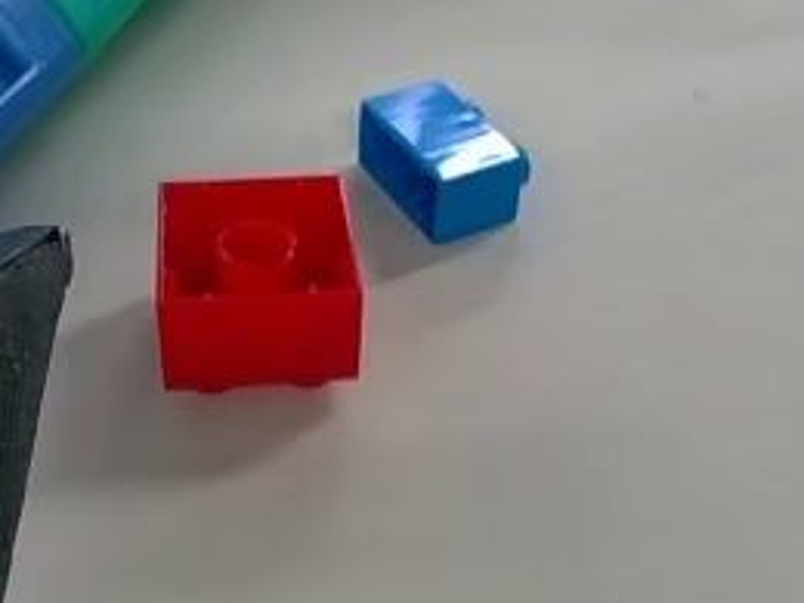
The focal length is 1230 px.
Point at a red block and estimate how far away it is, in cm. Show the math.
Pixel: (261, 273)
Opposite edges: (253, 182), (265, 385)
Span in pixels = √((265 − 253)² + (385 − 182)²) = 203 px
Actual span ≈ 3.3 cm
Depth = focal length × actual span / span in pixels = 1230 × 3.3 / 203 = 20.0 cm
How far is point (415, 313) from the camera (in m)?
0.214
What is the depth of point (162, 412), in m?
0.194
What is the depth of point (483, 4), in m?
0.301
